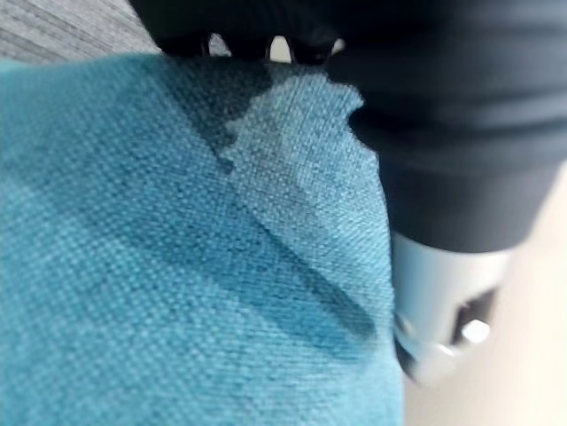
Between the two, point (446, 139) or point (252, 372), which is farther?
point (252, 372)

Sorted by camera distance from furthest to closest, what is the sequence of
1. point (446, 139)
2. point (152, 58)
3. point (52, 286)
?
point (152, 58), point (52, 286), point (446, 139)

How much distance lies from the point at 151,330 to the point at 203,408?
2.3 cm

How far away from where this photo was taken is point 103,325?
0.068 metres

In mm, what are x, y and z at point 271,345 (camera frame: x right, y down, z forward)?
(-5, 33, 79)

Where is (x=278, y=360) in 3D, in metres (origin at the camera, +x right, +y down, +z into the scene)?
(-0.003, 0.037, 0.079)

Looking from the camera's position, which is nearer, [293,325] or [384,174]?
[384,174]

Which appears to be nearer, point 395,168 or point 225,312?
point 395,168

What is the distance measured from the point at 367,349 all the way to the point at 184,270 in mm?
64

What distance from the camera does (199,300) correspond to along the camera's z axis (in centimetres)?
7.7

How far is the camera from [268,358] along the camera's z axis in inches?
3.08

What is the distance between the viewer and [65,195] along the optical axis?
7.8cm

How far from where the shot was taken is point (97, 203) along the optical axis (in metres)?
0.079

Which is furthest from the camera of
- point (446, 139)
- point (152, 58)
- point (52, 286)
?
point (152, 58)

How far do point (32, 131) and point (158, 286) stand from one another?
6.1cm

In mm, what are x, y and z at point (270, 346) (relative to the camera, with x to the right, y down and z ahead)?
(-5, 34, 79)

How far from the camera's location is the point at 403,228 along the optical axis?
6.5cm

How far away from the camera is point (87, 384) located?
0.207 feet

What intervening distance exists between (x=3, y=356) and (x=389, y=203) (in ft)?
0.305

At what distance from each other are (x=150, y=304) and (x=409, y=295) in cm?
6.8

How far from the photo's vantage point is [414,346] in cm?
8.1

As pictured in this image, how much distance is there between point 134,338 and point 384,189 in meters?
0.071

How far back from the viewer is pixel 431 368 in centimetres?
8.3
